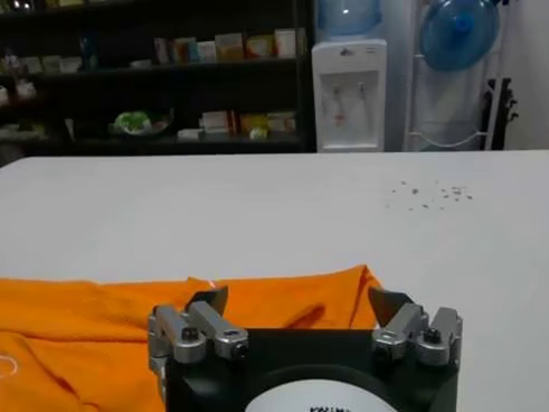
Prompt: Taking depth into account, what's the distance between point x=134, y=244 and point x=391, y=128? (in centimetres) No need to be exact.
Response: 170 centimetres

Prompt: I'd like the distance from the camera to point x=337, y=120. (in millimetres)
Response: 1611 millimetres

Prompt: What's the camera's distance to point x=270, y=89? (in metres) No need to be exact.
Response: 1.97 metres

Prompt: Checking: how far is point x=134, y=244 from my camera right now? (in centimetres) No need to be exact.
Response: 47 centimetres

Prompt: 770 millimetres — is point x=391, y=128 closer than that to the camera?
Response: No

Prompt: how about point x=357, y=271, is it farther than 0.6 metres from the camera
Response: No

